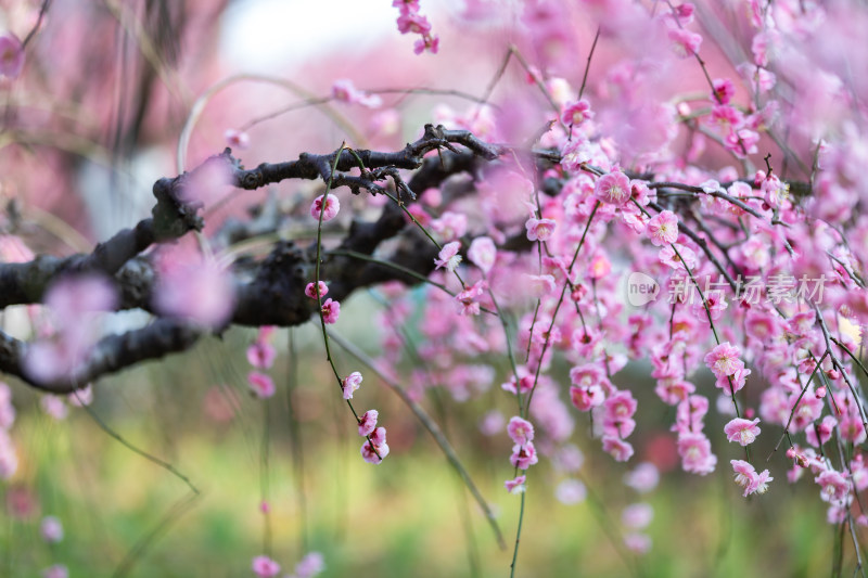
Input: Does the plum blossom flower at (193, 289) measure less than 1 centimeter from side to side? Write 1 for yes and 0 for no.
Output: 0
